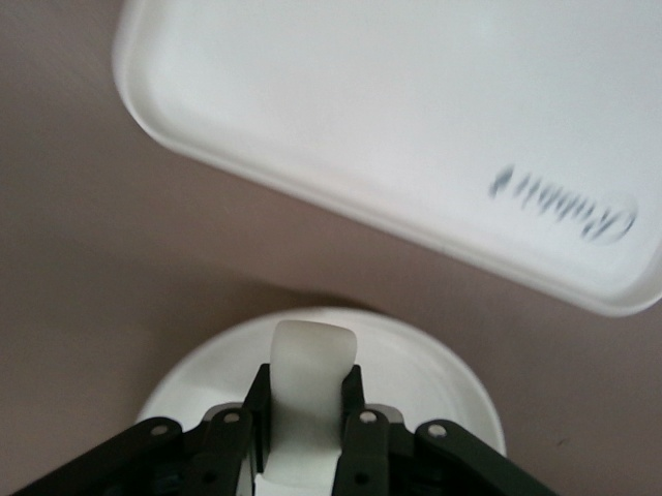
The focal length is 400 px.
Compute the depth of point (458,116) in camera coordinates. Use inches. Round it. 8 in
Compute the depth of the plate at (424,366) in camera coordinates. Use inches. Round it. 9 in
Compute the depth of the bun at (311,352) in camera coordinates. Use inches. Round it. 5 in
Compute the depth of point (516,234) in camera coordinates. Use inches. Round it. 8 in
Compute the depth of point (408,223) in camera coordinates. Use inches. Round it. 8 in
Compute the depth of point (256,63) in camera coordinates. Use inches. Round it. 7 in
